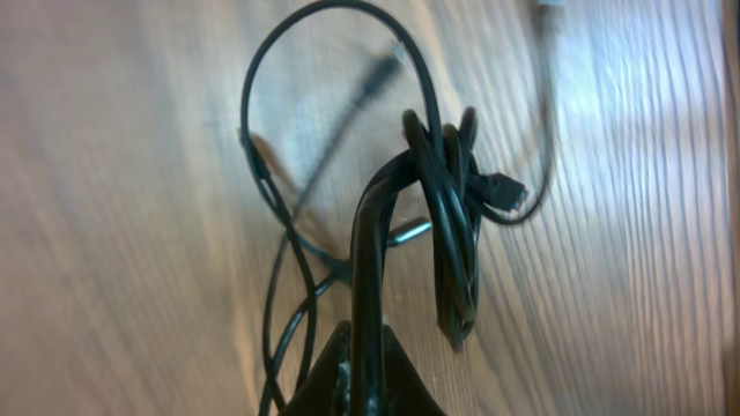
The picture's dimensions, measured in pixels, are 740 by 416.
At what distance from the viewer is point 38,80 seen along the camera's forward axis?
235mm

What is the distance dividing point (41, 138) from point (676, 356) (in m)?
0.467

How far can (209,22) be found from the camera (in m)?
0.233

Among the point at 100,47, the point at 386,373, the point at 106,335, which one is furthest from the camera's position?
the point at 106,335

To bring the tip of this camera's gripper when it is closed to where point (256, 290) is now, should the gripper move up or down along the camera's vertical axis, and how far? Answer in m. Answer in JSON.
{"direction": "down", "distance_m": 0.023}

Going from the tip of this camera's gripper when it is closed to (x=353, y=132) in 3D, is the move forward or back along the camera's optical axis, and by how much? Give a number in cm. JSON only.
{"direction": "forward", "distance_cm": 15.0}

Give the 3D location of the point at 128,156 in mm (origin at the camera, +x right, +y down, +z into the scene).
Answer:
(-158, -34, 244)

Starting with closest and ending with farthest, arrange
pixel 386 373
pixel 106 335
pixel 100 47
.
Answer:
pixel 386 373 → pixel 100 47 → pixel 106 335

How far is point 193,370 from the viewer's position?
26.8 centimetres

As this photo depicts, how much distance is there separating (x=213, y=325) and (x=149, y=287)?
5.1cm

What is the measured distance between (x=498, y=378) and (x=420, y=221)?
0.132 meters

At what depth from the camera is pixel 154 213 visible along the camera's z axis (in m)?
0.250

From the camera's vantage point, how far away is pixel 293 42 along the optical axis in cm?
23.6

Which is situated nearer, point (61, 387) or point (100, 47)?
point (100, 47)

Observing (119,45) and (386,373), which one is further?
(119,45)

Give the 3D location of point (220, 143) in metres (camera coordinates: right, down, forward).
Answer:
(-0.098, -0.042, 0.244)

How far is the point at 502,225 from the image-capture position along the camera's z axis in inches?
10.12

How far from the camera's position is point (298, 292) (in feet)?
0.855

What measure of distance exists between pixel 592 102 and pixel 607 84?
0.047 feet

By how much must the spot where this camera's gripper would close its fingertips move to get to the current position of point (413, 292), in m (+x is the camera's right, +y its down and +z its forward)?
(0.030, 0.025, 0.167)

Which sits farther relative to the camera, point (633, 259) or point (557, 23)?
point (633, 259)

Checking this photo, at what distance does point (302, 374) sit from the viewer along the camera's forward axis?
0.270 metres

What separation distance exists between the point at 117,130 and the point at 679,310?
408 millimetres

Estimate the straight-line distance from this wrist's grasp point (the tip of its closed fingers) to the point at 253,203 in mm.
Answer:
177

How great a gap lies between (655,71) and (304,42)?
0.749 ft

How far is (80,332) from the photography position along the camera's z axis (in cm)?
26.1

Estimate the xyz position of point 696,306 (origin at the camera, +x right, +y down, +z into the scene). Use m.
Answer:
(0.236, 0.071, 0.269)
